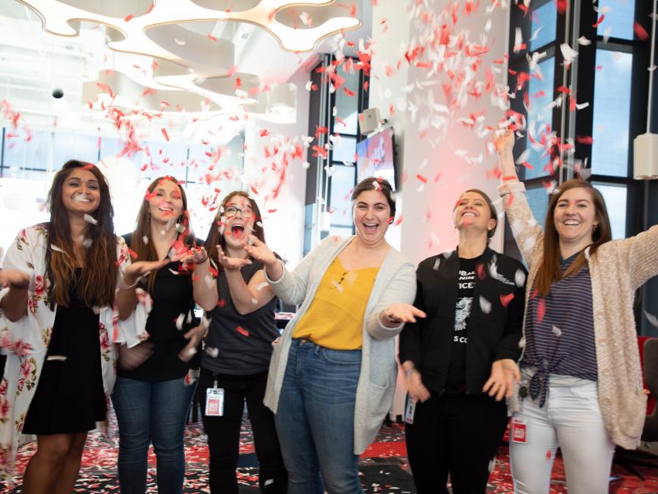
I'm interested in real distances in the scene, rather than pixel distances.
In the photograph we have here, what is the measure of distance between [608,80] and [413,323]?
444 centimetres

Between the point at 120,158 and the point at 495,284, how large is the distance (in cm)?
589

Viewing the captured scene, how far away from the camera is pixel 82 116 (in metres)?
15.3

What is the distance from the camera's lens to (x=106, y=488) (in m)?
3.83

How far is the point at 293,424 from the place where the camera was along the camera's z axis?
8.04ft

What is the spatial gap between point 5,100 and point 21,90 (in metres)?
0.54

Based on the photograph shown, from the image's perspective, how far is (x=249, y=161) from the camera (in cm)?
1436

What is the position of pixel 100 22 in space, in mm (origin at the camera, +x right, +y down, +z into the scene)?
(-1911, -1875, 5321)

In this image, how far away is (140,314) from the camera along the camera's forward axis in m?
2.61

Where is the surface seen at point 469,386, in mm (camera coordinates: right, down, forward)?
(518, 514, 2335)

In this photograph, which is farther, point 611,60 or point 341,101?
point 341,101

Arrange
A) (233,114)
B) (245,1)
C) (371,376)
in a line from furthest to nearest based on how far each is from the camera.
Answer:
(233,114) > (245,1) > (371,376)

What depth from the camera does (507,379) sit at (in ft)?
7.51

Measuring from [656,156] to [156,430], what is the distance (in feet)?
13.1

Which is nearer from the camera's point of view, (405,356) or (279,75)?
(405,356)

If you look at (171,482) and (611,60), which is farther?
(611,60)

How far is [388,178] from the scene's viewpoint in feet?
21.1

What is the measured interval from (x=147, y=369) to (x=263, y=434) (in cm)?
55

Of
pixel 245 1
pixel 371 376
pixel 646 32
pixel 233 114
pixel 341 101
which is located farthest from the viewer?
pixel 341 101

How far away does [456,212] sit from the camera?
2.61 meters

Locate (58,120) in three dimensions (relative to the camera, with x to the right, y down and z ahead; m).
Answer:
(-6.65, -3.09, 15.62)

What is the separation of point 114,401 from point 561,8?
488 cm

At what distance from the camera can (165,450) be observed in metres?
2.67
